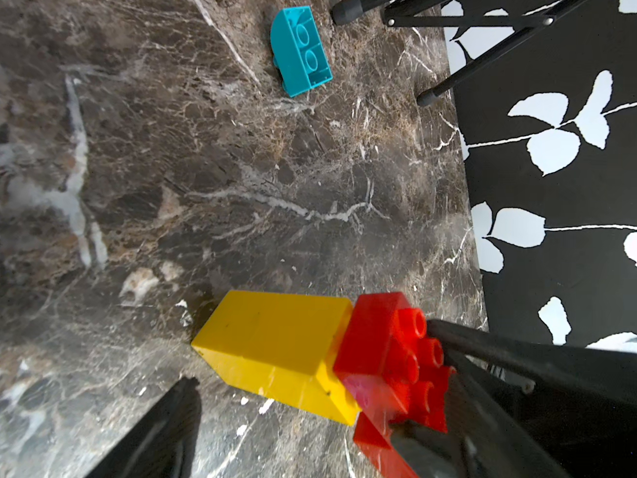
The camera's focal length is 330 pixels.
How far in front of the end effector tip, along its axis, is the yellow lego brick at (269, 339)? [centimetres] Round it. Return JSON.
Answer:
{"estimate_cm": 3}
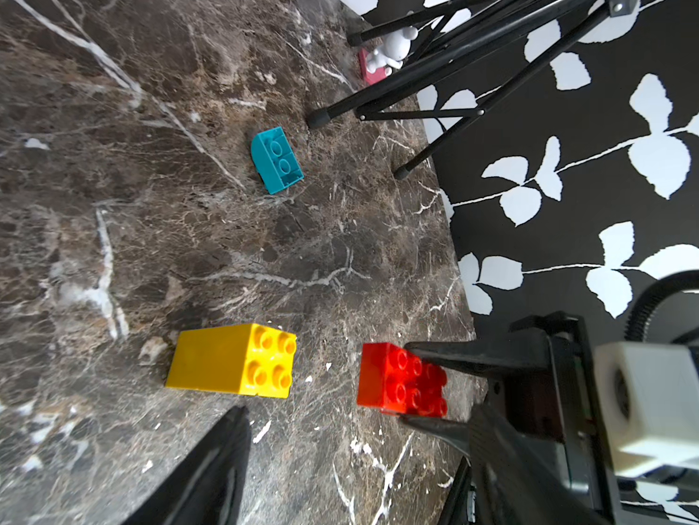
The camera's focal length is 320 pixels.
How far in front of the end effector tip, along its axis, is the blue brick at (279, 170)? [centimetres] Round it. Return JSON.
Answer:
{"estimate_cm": 22}
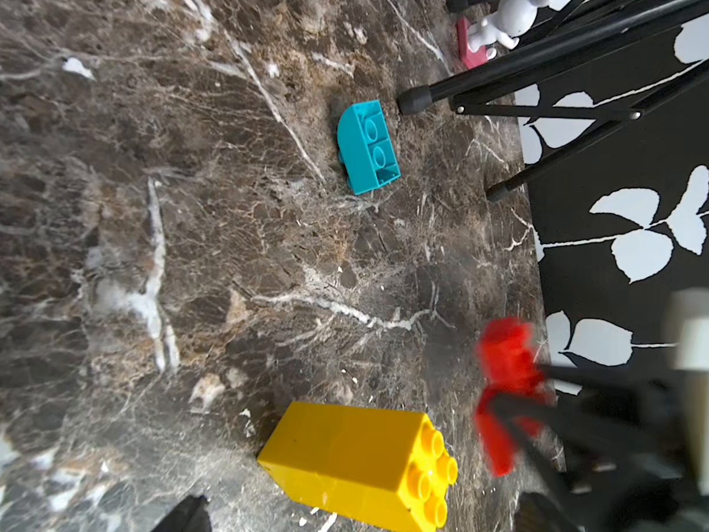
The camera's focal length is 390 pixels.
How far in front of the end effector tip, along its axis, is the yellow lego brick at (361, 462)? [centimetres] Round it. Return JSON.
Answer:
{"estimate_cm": 4}
